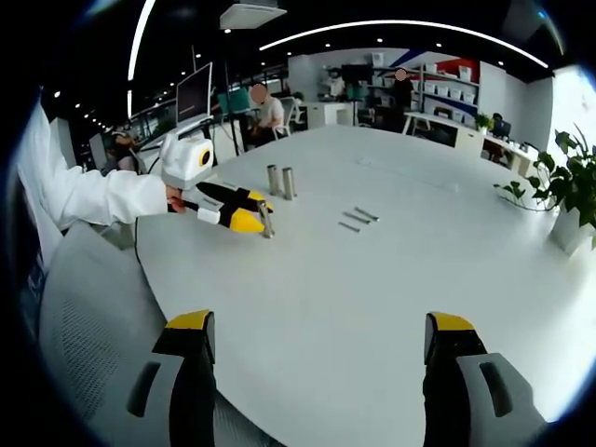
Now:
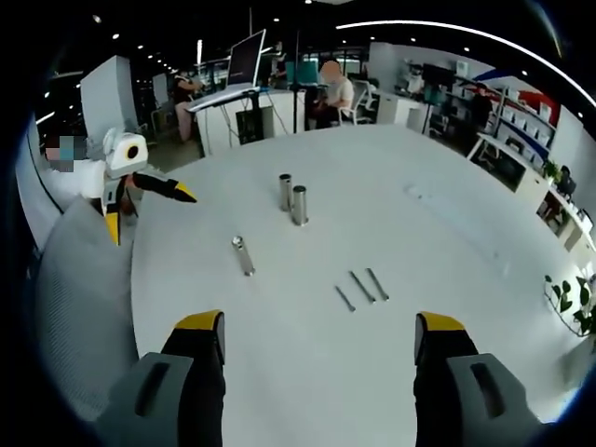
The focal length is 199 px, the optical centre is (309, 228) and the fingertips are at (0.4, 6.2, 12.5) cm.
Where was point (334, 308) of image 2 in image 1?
[342, 233]
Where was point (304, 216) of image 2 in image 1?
[293, 192]
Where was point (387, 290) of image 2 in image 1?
[375, 215]
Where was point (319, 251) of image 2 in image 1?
[315, 208]
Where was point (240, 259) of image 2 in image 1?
[263, 223]
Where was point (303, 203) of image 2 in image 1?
[291, 181]
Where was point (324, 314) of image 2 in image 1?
[339, 238]
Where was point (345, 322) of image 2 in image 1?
[354, 240]
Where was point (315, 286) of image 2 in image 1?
[323, 227]
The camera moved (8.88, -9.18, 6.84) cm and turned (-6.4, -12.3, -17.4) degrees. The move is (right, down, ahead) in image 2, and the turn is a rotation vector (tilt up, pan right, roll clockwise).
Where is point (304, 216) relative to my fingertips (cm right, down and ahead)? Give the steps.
Match in image 1: (293, 192)
Lens distortion: small
With the camera's turn undone = (293, 192) rotated by (6.4, 12.3, 17.4) degrees = (351, 171)
Shift in x = 351 - 304 = 47 px
Pixels from centre = 351 - 309 = 42 px
Depth = (focal length * move right - pixels from centre * move ahead) / shift = (199 * 8.88 - 42 * 6.84) / 47 = (1767.12 - 287.28) / 47 = 1479.84 / 47 = 31.5 cm
Right of the camera = (x - centre x) * depth / focal length = (304 - 309) * 31.5 / 199 = -0.8 cm
Down from the camera = (y - centre y) * depth / focal length = (216 - 228) * 31.5 / 199 = -1.9 cm
Offset = (right, down, depth) - fingertips = (-0.8, -1.9, 31.5) - (0.4, 6.2, 12.5) = (-1.2, -8.1, 19.0) cm
Between the fingers? no
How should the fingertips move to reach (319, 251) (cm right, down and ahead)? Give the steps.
Match in image 1: (315, 208)
Lens distortion: small
With the camera's turn undone = (315, 208) rotated by (6.4, 12.3, 17.4) degrees = (368, 194)
Shift in y = 194 - 251 = -57 px
Pixels from centre = 194 - 228 = -34 px
Depth = (focal length * move down - pixels from centre * move ahead) / shift = (199 * (-9.18) - (-34) * 6.84) / (-57) = (-1826.82 - (-232.56)) / (-57) = -1594.26 / (-57) = 28.0 cm
Right of the camera: about 1.5 cm
Down from the camera: about 3.4 cm
Offset = (right, down, depth) - fingertips = (1.5, 3.4, 28.0) - (0.4, 6.2, 12.5) = (1.1, -2.8, 15.5) cm
Between the fingers? no
